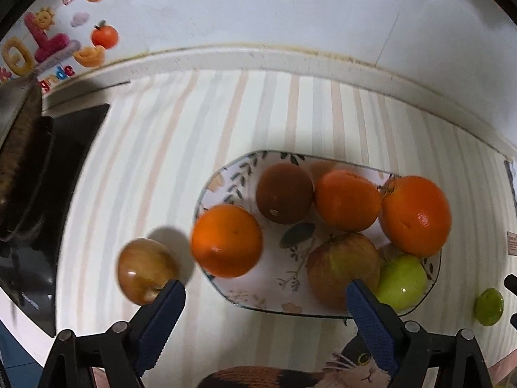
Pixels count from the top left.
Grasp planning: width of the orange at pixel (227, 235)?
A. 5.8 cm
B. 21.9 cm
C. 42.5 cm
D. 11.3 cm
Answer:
A
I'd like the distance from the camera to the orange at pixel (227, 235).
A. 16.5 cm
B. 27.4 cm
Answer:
A
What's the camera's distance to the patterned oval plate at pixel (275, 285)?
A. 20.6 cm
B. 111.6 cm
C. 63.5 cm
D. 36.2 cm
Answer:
A
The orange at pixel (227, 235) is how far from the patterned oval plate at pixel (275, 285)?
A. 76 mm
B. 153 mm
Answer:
A
